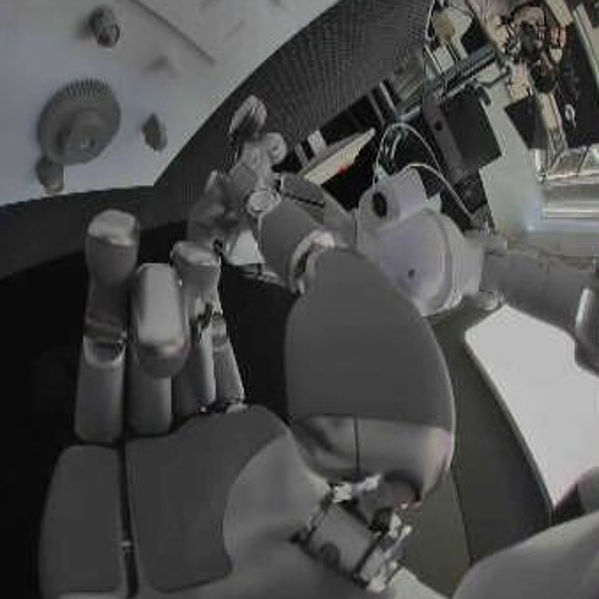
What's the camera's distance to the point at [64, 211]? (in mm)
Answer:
155 mm
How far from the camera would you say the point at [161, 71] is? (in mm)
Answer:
121 mm
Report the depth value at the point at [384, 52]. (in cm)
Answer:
33.3 cm
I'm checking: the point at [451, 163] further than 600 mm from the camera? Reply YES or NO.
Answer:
YES
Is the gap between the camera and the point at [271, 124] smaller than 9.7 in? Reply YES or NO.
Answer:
NO
